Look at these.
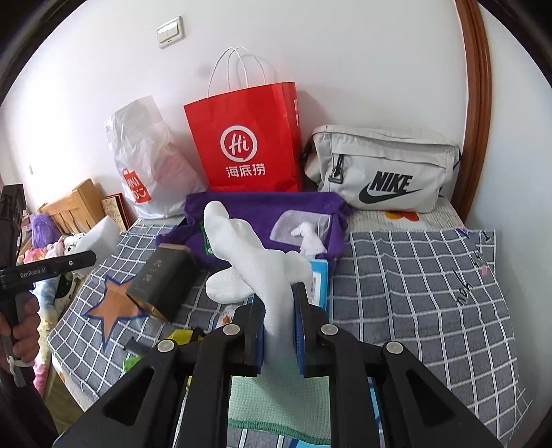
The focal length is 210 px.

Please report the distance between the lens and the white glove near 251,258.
11.7 cm
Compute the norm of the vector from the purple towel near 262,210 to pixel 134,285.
31.2 cm
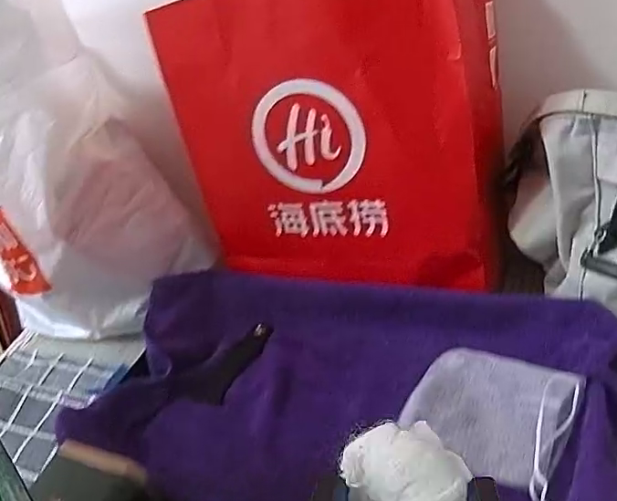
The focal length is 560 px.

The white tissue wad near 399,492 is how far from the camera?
10.8 cm
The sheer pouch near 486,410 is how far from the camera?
31.9 cm
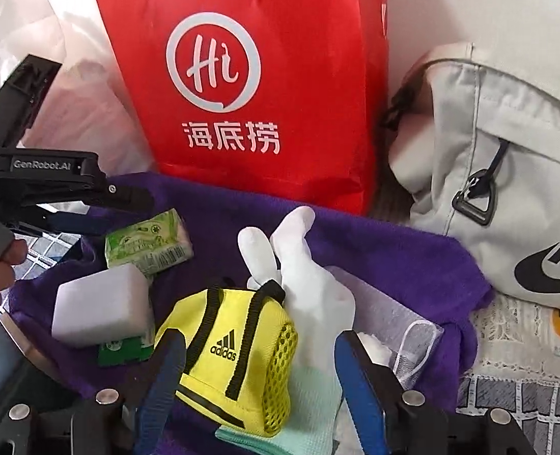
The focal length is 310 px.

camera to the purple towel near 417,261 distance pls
21.5 cm
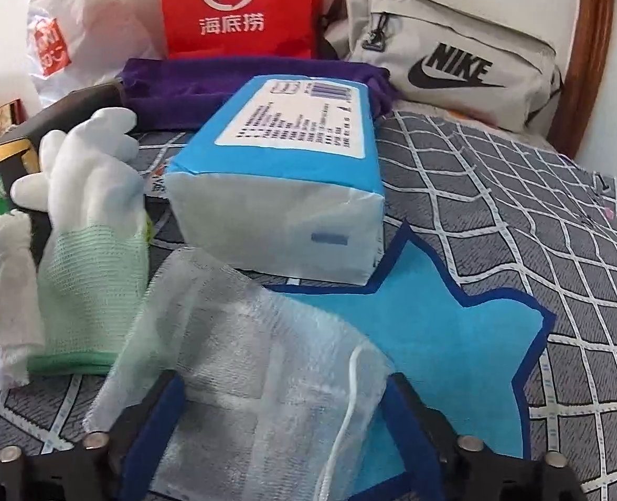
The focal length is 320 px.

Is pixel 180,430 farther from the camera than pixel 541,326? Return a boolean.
false
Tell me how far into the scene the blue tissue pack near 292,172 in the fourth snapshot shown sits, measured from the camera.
11.9 cm
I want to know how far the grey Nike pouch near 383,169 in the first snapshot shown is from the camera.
37.8 cm
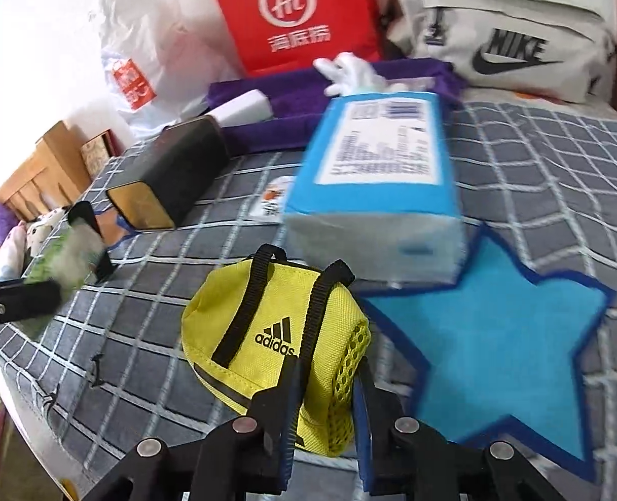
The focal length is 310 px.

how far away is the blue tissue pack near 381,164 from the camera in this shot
16.3 cm
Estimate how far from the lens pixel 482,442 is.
10.2 cm
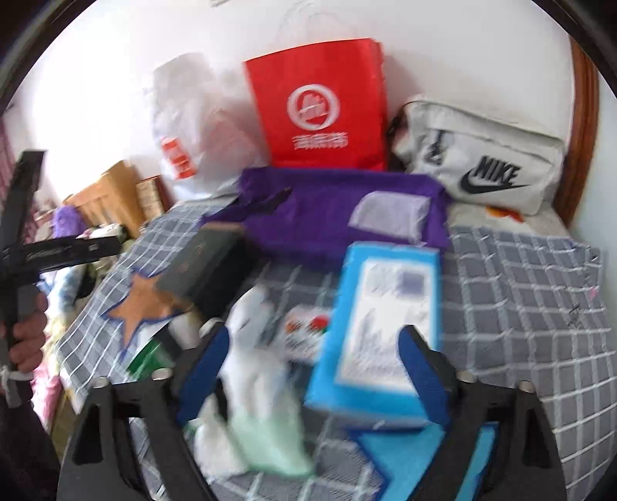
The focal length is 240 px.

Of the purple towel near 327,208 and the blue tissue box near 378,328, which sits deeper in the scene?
the purple towel
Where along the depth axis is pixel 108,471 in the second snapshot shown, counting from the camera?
29.0 cm
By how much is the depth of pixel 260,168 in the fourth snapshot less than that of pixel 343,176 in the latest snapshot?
28.9 cm
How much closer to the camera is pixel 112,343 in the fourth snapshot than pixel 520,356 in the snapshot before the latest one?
2.1 cm
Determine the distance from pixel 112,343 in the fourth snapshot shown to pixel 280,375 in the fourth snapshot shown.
6.6 cm
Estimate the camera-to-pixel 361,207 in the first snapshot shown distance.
44.0 cm
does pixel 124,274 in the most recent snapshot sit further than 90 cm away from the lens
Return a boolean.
false
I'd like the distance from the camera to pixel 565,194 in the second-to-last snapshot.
17.6 cm
